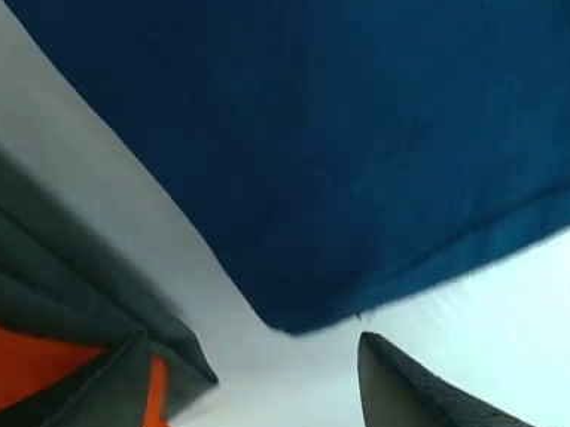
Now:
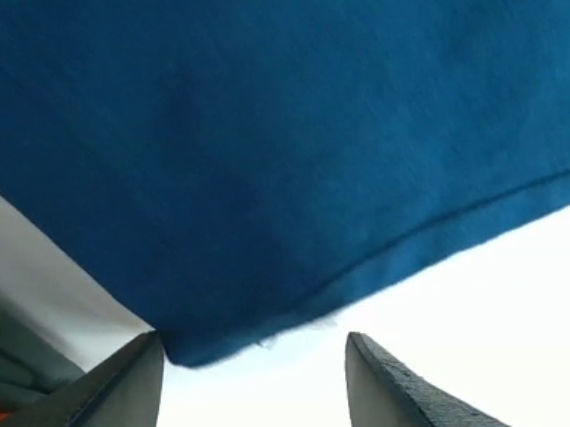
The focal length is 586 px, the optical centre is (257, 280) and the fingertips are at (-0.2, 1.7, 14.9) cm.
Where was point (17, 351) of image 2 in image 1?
[136, 309]
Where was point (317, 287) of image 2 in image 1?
[417, 260]
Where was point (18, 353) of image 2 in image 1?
[137, 311]
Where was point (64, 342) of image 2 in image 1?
[178, 307]
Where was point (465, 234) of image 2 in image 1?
out of view
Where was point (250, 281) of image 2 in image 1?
[351, 251]
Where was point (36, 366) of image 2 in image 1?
[151, 323]
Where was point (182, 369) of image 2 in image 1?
[282, 337]
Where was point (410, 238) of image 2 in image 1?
[515, 212]
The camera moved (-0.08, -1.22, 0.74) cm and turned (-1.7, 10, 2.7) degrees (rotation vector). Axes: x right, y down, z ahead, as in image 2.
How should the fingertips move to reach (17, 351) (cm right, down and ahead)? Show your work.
Same point in image 1: (136, 309)
Lens distortion: small
Corrected for the turn = (136, 309) rotated by (1.7, -10, -2.7) degrees = (26, 301)
Parallax in y = 301 − 351 = -50 px
Pixels from centre = 301 − 280 = 21 px
Depth = (focal length × move down − pixels from centre × move ahead) / parallax = (586 × (-1.22) − 21 × 0.74) / (-50) = (-714.92 − 15.54) / (-50) = -730.46 / (-50) = 14.6 cm
Right of the camera = (x − centre x) × depth / focal length = (17 − 257) × 14.6 / 586 = -6.0 cm
Down from the camera = (y − centre y) × depth / focal length = (351 − 280) × 14.6 / 586 = 1.8 cm
Offset = (right, down, depth) − fingertips = (-6.0, 1.8, 14.6) − (-0.2, 1.7, 14.9) = (-5.8, 0.1, -0.3) cm
Between the fingers? no
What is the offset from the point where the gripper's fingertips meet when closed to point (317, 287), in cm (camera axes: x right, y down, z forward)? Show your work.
Same point in image 1: (417, 260)
Lens distortion: small
Corrected for the turn = (417, 260) rotated by (1.7, -10, -2.7) degrees = (310, 238)
Parallax in y = 238 − 287 = -49 px
Pixels from centre = 238 − 280 = -42 px
Depth = (focal length × move down − pixels from centre × move ahead) / parallax = (586 × (-1.22) − (-42) × 0.74) / (-49) = (-714.92 − (-31.08)) / (-49) = -683.84 / (-49) = 14.0 cm
Right of the camera = (x − centre x) × depth / focal length = (317 − 257) × 14.0 / 586 = 1.4 cm
Down from the camera = (y − centre y) × depth / focal length = (287 − 280) × 14.0 / 586 = 0.2 cm
Offset = (right, down, depth) − fingertips = (1.4, 0.2, 14.0) − (-0.2, 1.7, 14.9) = (1.6, -1.5, -0.9) cm
Between the fingers? maybe
